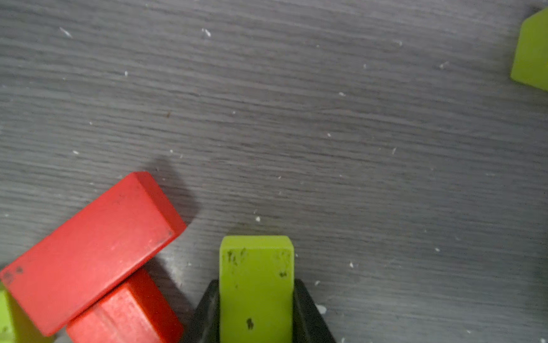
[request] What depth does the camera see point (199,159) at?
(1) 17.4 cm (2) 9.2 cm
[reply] 2
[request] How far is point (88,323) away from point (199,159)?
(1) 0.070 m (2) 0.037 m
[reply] 1
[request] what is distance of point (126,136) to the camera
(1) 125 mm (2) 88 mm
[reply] 2
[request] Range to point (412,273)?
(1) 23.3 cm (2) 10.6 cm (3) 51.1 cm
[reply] 2
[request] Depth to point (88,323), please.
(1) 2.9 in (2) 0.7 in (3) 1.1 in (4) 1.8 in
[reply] 1
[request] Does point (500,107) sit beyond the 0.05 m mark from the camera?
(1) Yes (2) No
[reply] 1
